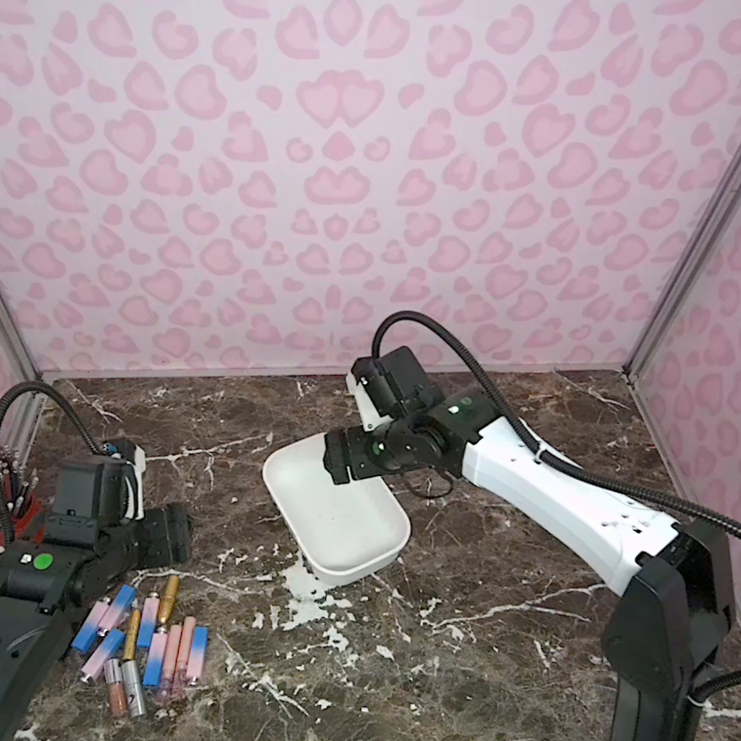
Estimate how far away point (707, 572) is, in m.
0.492
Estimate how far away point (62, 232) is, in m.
1.045
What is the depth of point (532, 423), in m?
1.156
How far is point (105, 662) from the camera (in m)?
0.866
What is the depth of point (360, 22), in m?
0.828
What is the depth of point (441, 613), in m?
0.923
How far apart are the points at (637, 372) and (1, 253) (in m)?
1.200
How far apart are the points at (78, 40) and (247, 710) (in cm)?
91.5
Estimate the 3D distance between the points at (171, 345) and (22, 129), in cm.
44.2
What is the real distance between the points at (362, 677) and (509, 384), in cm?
63.8
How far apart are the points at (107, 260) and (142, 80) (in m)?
0.307
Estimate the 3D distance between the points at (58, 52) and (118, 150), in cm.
14.3
